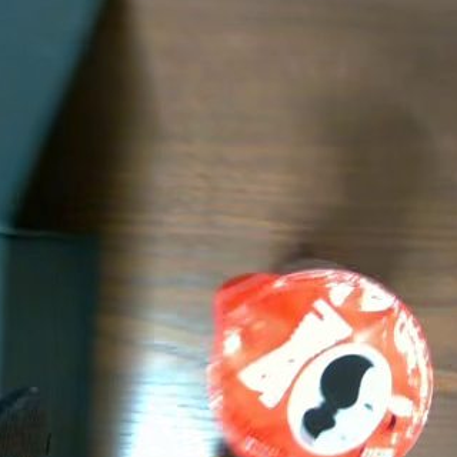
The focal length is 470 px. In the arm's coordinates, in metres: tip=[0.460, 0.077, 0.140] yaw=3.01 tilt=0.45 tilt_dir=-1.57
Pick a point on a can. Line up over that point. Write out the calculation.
Can: pixel (324, 376)
Going straight down, the gripper lands at: (274, 366)
Gap right in the image ≈ 0.016 m
Gap up in the image ≈ -0.003 m
Image right, in the arm's axes = (cos(yaw), sin(yaw)) = (cos(3.01), sin(3.01)) = (-0.991, 0.131)
Image up, in the arm's axes = (-sin(yaw), cos(yaw)) = (-0.131, -0.991)
Move = gap right · image right + gap up · image up = 0.016 · (-0.991, 0.131) + (-0.003) · (-0.131, -0.991) = (-0.015, 0.005) m
Target = tip + move = (0.460, 0.077) + (-0.015, 0.005) = (0.445, 0.082) m
Length of the move = √((-0.015)² + 0.005²) = 0.016 m
Already lined up (within 0.02 m)? 0.016 < 0.02, so yes
